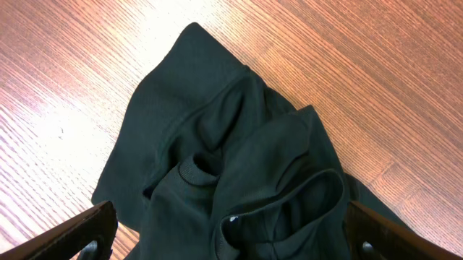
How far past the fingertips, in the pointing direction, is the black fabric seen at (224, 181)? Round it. About 9cm
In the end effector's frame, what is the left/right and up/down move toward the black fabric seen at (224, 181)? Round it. 1cm left, then 5cm down
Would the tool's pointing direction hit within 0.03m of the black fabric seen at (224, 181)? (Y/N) N
